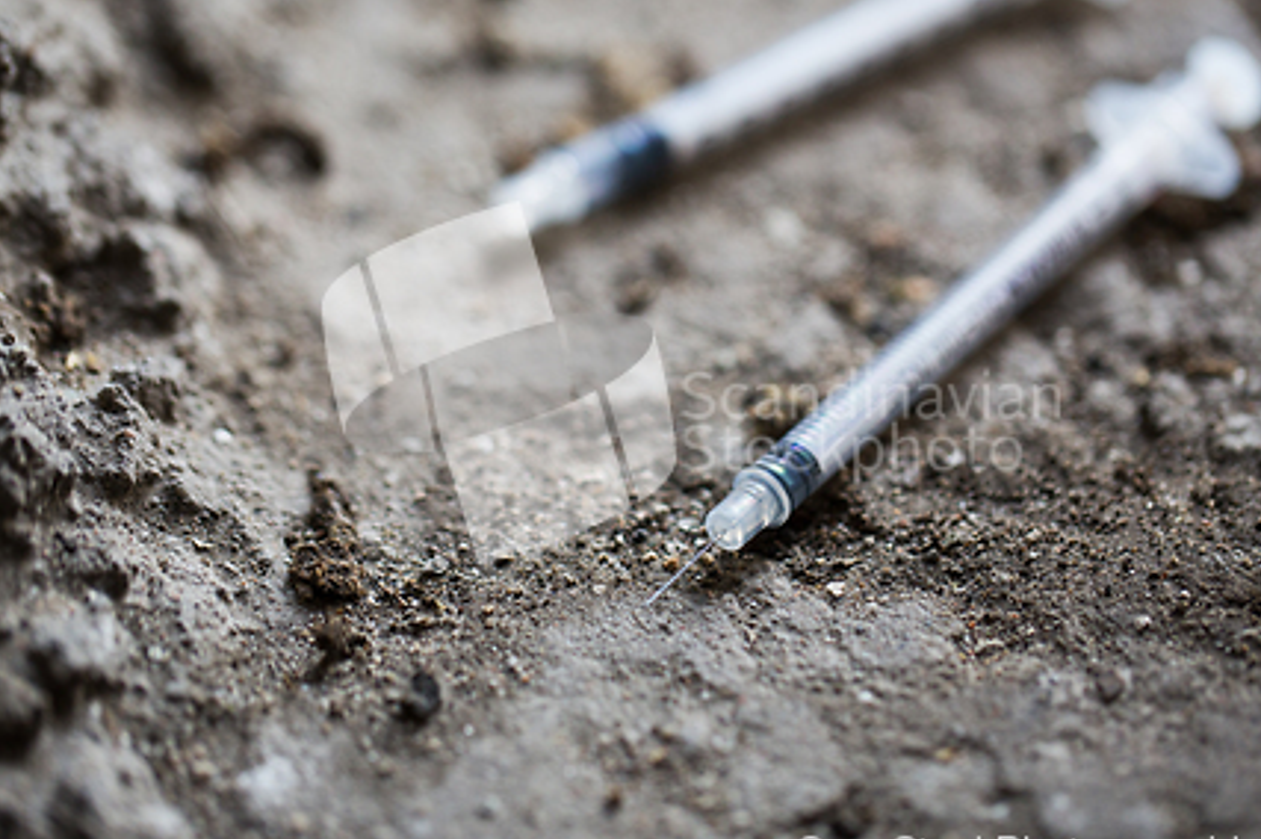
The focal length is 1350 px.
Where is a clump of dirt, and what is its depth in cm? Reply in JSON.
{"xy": [326, 548], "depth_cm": 14.3}
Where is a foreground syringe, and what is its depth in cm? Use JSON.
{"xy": [1020, 270], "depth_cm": 16.7}
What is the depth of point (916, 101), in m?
0.196
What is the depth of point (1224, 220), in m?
0.178
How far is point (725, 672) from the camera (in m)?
0.134
